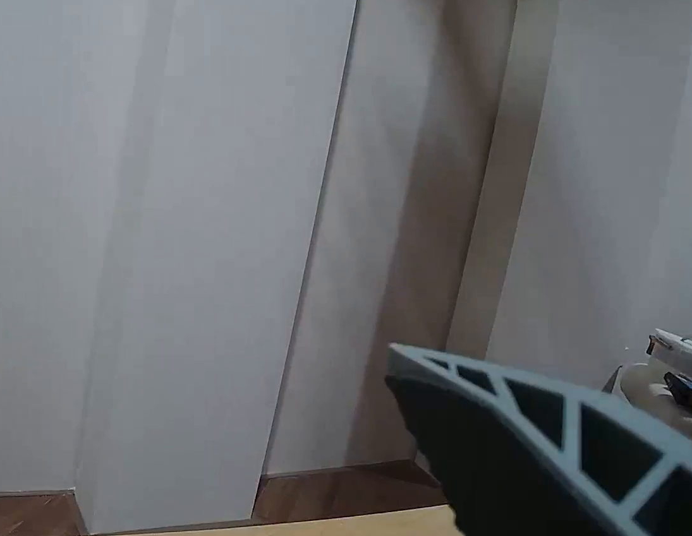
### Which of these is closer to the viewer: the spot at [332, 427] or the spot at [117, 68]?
the spot at [117, 68]

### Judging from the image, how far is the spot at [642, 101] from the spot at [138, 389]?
209 centimetres

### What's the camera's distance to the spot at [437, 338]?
238 centimetres

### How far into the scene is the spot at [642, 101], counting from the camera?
242 centimetres

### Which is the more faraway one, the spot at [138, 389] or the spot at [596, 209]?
the spot at [596, 209]

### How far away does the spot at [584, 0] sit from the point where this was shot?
209 centimetres

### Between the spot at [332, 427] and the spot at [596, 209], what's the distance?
124 centimetres

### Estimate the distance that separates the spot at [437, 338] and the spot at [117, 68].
150 centimetres

